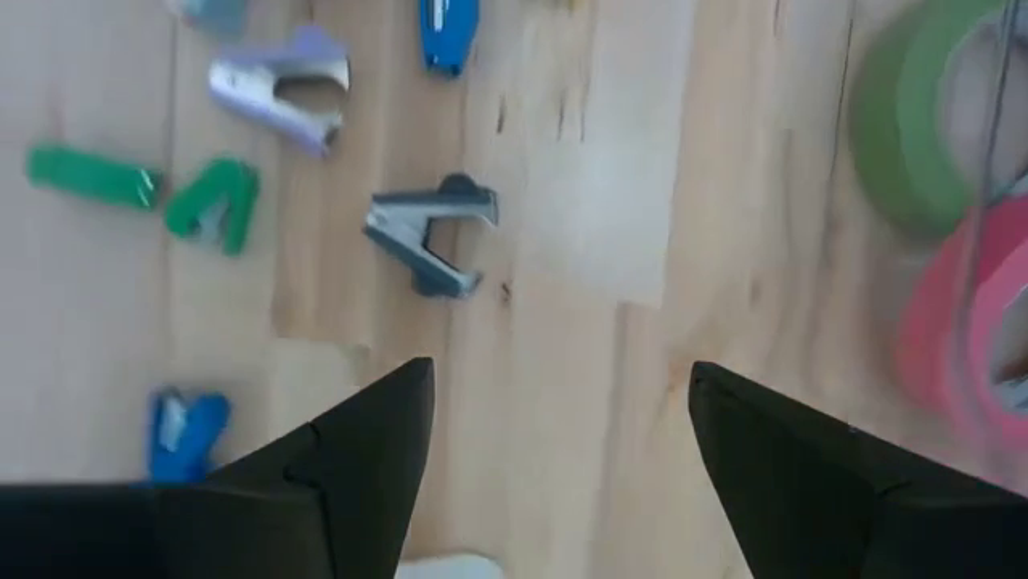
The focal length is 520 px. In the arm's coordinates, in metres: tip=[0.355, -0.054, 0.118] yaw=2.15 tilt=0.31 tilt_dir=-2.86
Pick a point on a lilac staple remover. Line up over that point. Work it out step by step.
Lilac staple remover: at (251, 84)
Going straight down, the gripper lands at: (513, 314)
Offset right in the image ≈ -0.107 m
Offset up in the image ≈ 0.095 m
Image right, in the arm's axes = (cos(yaw), sin(yaw)) = (cos(2.15), sin(2.15)) = (-0.547, 0.837)
Image up, in the arm's axes = (-sin(yaw), cos(yaw)) = (-0.837, -0.547)
Move = offset right × image right + offset up × image up = -0.107 × (-0.547, 0.837) + 0.095 × (-0.837, -0.547) = (-0.021, -0.142) m
Goal = tip + move = (0.355, -0.054) + (-0.021, -0.142) = (0.334, -0.196) m
Distance to move = √((-0.021)² + (-0.142)²) = 0.144 m
Already lined up (within 0.02 m)? 0.144 ≥ 0.02, so no
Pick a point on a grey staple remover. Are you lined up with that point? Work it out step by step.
Grey staple remover: at (402, 222)
Going straight down, the gripper lands at: (513, 314)
Offset right in the image ≈ -0.048 m
Offset up in the image ≈ 0.041 m
Image right, in the arm's axes = (cos(yaw), sin(yaw)) = (cos(2.15), sin(2.15)) = (-0.547, 0.837)
Image up, in the arm's axes = (-sin(yaw), cos(yaw)) = (-0.837, -0.547)
Move = offset right × image right + offset up × image up = -0.048 × (-0.547, 0.837) + 0.041 × (-0.837, -0.547) = (-0.008, -0.063) m
Goal = tip + move = (0.355, -0.054) + (-0.008, -0.063) = (0.347, -0.117) m
Distance to move = √((-0.008)² + (-0.063)²) = 0.064 m
Lined up (within 0.02 m)? 0.064 ≥ 0.02, so no
